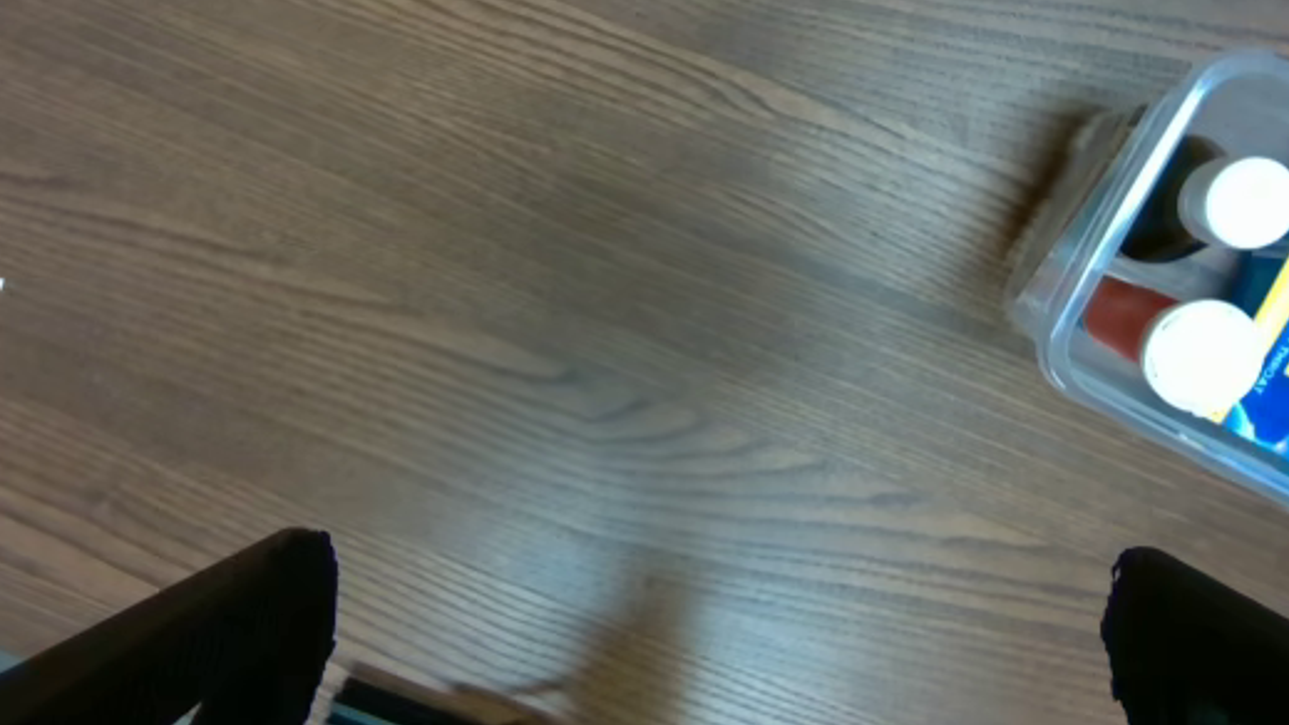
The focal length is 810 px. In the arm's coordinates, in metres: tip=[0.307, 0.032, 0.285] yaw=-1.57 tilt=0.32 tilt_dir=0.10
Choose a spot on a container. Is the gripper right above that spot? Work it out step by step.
Container: at (1252, 103)
Going straight down, the gripper lands at: (737, 278)
Offset right in the image ≈ 0.185 m
Offset up in the image ≈ 0.076 m
Image right, in the arm's axes = (cos(yaw), sin(yaw)) = (cos(-1.57), sin(-1.57)) = (0.001, -1.000)
Image up, in the arm's axes = (-sin(yaw), cos(yaw)) = (1.000, 0.001)
Move = offset right · image right + offset up · image up = 0.185 · (0.001, -1.000) + 0.076 · (1.000, 0.001) = (0.076, -0.185) m
Goal = tip + move = (0.307, 0.032) + (0.076, -0.185) = (0.383, -0.153) m
Distance to move = √(0.076² + (-0.185)²) = 0.200 m
Lined up (within 0.02 m)? 0.200 ≥ 0.02, so no
